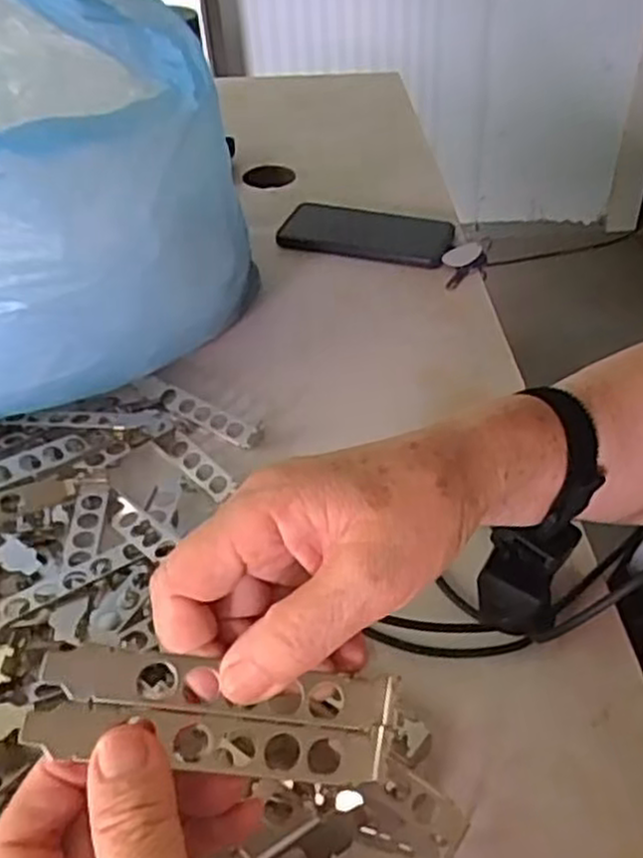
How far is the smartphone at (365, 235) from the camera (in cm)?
73.4
